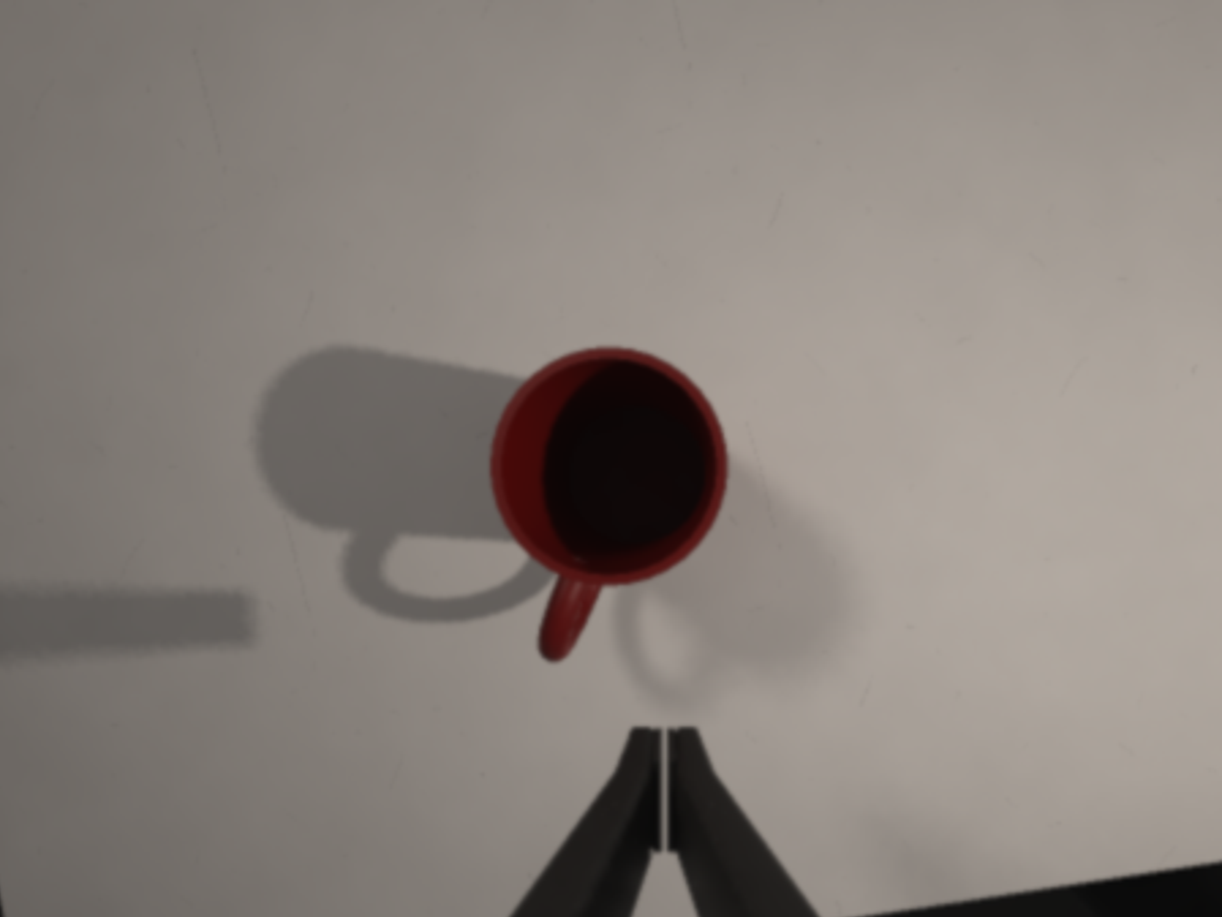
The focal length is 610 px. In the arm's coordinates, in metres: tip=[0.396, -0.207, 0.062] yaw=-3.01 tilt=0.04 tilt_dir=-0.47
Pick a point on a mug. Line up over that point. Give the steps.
Mug: at (605, 477)
Spot straight below the gripper: (675, 618)
Error right in the image ≈ -0.030 m
Error up in the image ≈ 0.061 m
Image right, in the arm's axes = (cos(yaw), sin(yaw)) = (cos(-3.01), sin(-3.01)) = (-0.991, -0.131)
Image up, in the arm's axes = (-sin(yaw), cos(yaw)) = (0.131, -0.991)
Move = error right × image right + error up × image up = -0.030 × (-0.991, -0.131) + 0.061 × (0.131, -0.991) = (0.038, -0.057) m
New position = tip + move = (0.396, -0.207) + (0.038, -0.057) = (0.434, -0.264) m
Distance to move = √(0.038² + (-0.057)²) = 0.069 m
Already lined up (within 0.02 m)? 0.069 ≥ 0.02, so no
